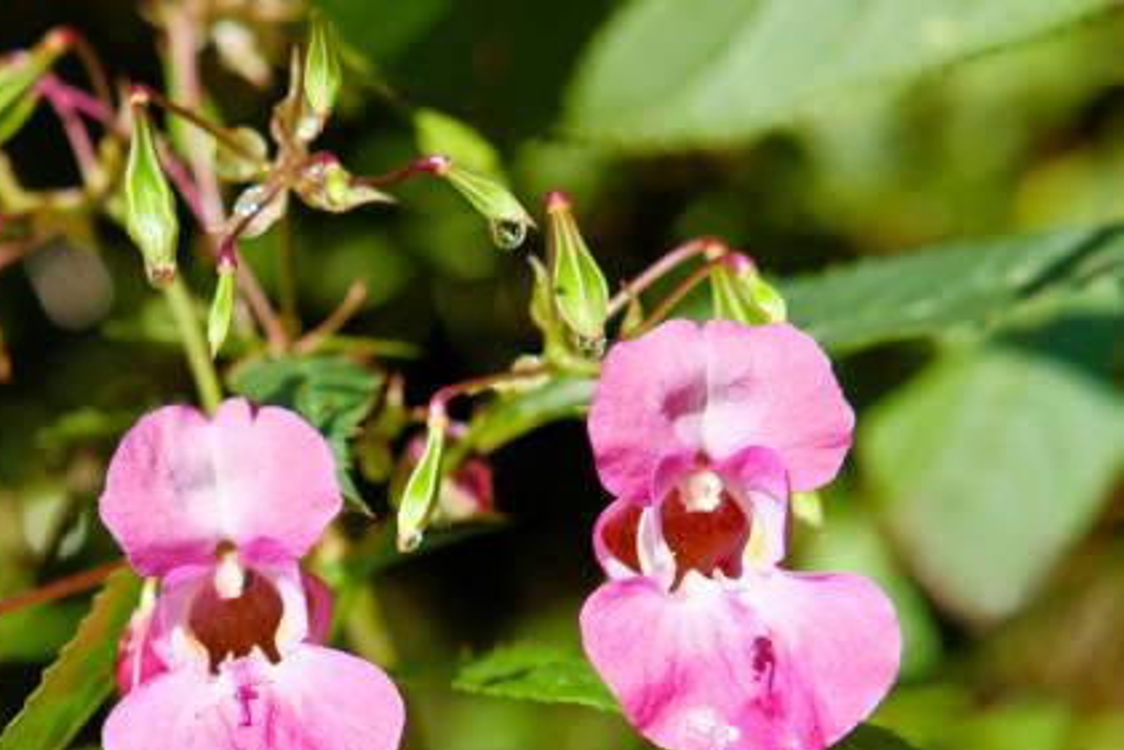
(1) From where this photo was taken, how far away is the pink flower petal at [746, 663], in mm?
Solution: I'd say 251 mm.
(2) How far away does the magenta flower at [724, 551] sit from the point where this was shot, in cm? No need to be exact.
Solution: 27 cm or so.
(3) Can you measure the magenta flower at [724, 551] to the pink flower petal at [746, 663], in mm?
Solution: I get 17 mm.
